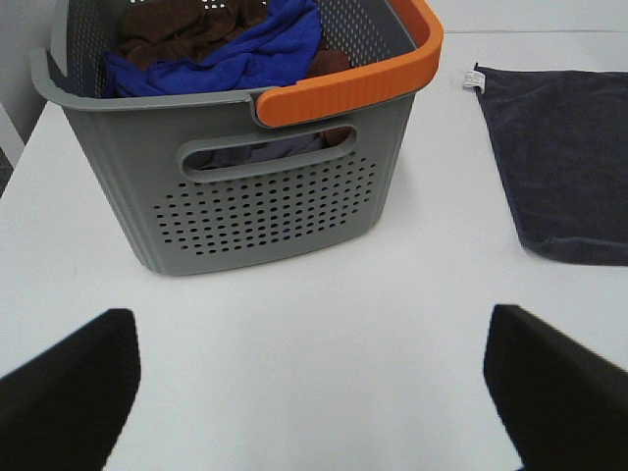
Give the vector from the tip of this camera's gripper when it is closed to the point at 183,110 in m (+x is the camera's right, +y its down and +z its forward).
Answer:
(-0.073, -0.091, 0.158)

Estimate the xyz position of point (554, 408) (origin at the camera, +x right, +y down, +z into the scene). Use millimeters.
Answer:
(46, 37, 93)

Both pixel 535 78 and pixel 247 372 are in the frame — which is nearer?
pixel 247 372

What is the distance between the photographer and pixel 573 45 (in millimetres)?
699

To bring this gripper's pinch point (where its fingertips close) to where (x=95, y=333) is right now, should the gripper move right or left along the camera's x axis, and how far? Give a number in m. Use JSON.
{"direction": "left", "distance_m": 0.045}

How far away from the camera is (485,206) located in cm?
48.9

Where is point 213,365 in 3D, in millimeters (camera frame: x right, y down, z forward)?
(-76, 116, 373)

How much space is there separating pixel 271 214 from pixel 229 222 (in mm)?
33

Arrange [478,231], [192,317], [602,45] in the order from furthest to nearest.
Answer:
[602,45], [478,231], [192,317]

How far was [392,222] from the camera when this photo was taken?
0.472 m

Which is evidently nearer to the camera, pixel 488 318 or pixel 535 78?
pixel 488 318

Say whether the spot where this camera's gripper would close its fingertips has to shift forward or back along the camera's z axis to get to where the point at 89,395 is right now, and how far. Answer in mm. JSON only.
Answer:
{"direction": "back", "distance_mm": 25}

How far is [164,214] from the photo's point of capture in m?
0.348

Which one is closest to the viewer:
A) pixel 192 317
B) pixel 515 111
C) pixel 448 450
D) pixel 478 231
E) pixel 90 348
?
pixel 90 348

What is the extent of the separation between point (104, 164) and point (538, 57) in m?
0.606

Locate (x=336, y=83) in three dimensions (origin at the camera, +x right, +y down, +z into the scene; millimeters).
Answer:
(14, -77, 287)

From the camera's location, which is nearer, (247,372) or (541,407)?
(541,407)

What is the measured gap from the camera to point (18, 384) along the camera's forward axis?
82 mm

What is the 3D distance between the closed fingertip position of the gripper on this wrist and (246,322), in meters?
0.288

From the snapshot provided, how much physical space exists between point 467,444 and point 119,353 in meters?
0.305

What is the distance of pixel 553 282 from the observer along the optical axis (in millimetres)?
431

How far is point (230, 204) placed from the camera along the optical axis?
35.2 cm

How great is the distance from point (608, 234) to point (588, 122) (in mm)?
178

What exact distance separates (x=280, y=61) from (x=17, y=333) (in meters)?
0.367

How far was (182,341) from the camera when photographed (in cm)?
38.5

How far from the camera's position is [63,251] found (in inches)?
17.31

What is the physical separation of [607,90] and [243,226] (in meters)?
0.522
